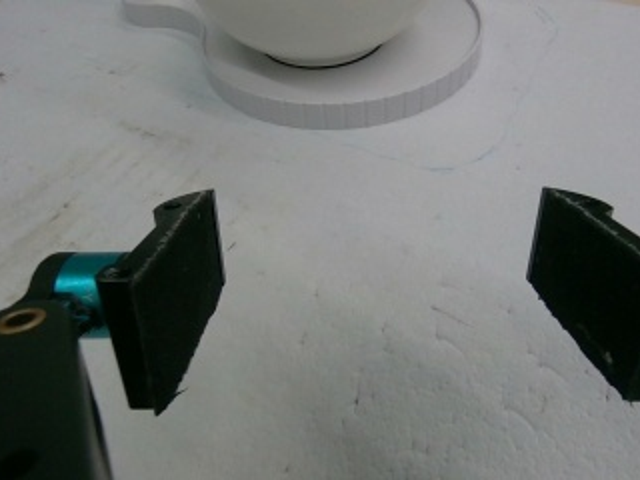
1. What depth does the camera see pixel (x=509, y=247) at? No need to be exact.
~167 millimeters
2. In this picture, how far from the camera is pixel (x=487, y=335)? No need to be exact.
~146 millimeters
3. Pixel (x=395, y=89) is how far from the camera? No need to be exact.
~215 millimeters
4. Between pixel (x=549, y=327) and pixel (x=37, y=197), which is further from where the shot was taken?
pixel (x=37, y=197)
5. If I'm looking through this camera, how far away is pixel (x=509, y=217)? No need to be exact.
~176 millimeters
6. Depth reading at pixel (x=471, y=265)? No need to be exact.
~164 millimeters
7. How far apart are pixel (x=549, y=327) and pixel (x=37, y=197) in real space, point to point? No need to be exact.
~224 millimeters
